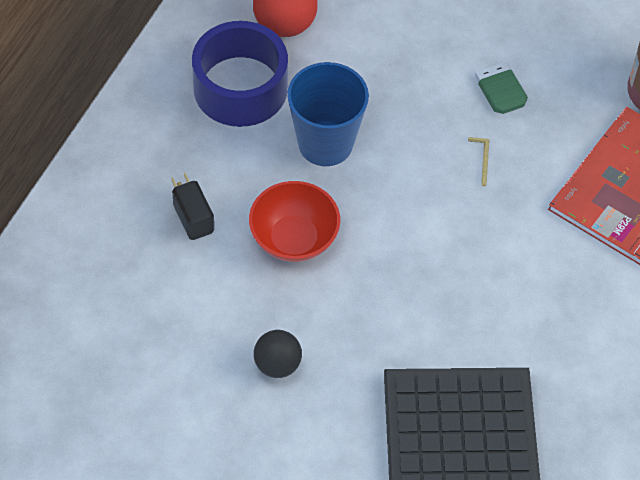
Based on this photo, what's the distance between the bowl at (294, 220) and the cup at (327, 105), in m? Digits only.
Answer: 0.12
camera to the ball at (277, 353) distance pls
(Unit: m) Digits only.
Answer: 1.54
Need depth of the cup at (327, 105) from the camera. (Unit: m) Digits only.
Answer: 1.69
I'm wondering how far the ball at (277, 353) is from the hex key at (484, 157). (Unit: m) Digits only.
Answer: 0.31
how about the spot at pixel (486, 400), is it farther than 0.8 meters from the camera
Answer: Yep.
